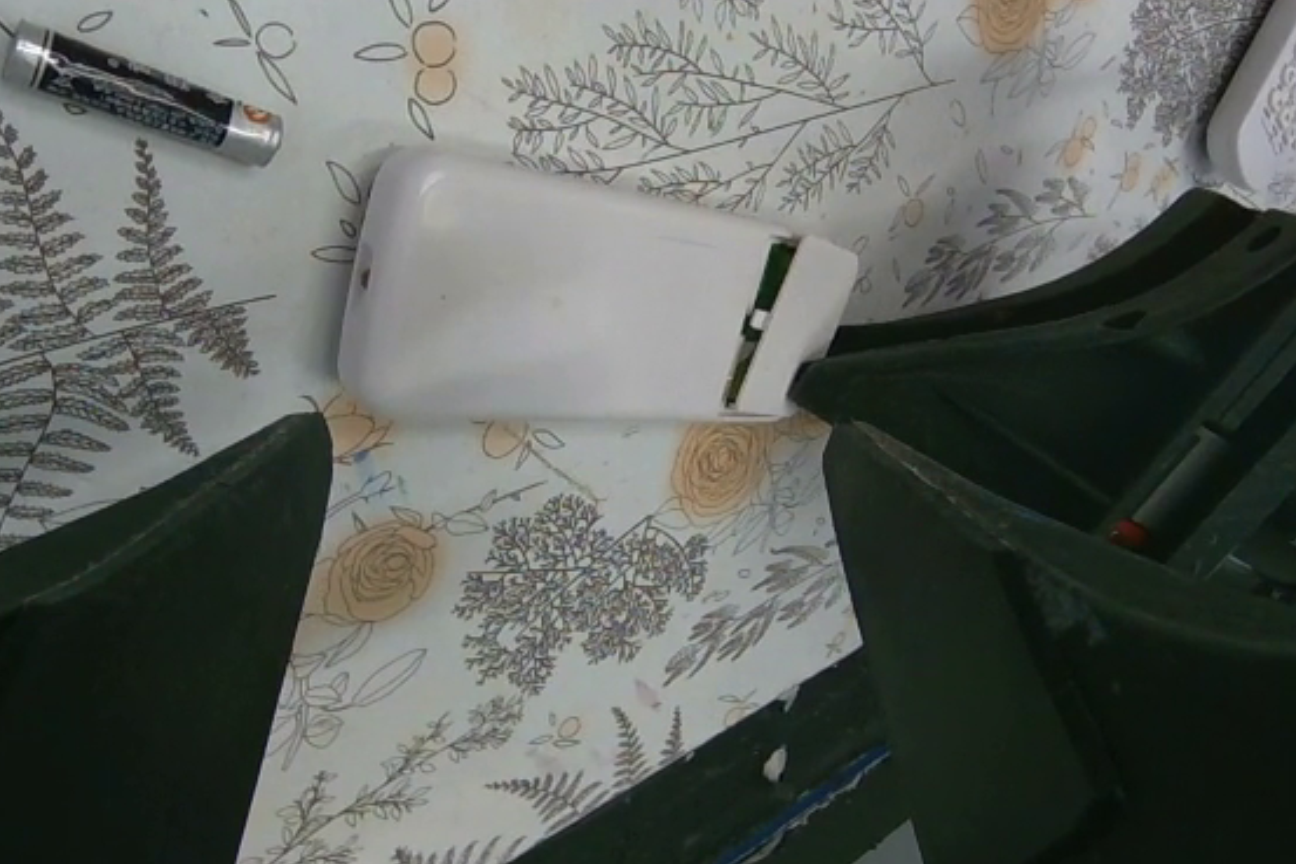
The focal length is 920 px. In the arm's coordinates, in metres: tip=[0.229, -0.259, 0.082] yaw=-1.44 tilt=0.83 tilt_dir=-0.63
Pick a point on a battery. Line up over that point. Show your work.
Battery: pixel (50, 62)
Going straight down, the gripper lands at: (445, 363)
Offset right in the picture ≈ -0.060 m
Offset up in the picture ≈ 0.059 m
Picture right, in the arm's axes = (cos(yaw), sin(yaw)) = (cos(-1.44), sin(-1.44)) = (0.130, -0.991)
Picture up, in the arm's axes = (-sin(yaw), cos(yaw)) = (0.991, 0.130)
Move = offset right * picture right + offset up * picture up = -0.060 * (0.130, -0.991) + 0.059 * (0.991, 0.130) = (0.051, 0.067) m
New position = tip + move = (0.229, -0.259) + (0.051, 0.067) = (0.280, -0.192) m
Distance to move = sqrt(0.051^2 + 0.067^2) = 0.084 m
Lined up before moving (within 0.02 m)? 0.084 >= 0.02, so no
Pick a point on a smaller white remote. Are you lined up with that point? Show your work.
Smaller white remote: pixel (1264, 120)
Going straight down, the gripper lands at: (445, 363)
Offset right in the picture ≈ 0.358 m
Offset up in the picture ≈ 0.032 m
Picture right, in the arm's axes = (cos(yaw), sin(yaw)) = (cos(-1.44), sin(-1.44)) = (0.130, -0.991)
Picture up, in the arm's axes = (-sin(yaw), cos(yaw)) = (0.991, 0.130)
Move = offset right * picture right + offset up * picture up = 0.358 * (0.130, -0.991) + 0.032 * (0.991, 0.130) = (0.078, -0.351) m
New position = tip + move = (0.229, -0.259) + (0.078, -0.351) = (0.307, -0.610) m
Distance to move = sqrt(0.078^2 + (-0.351)^2) = 0.360 m
Lined up (within 0.02 m)? 0.360 >= 0.02, so no
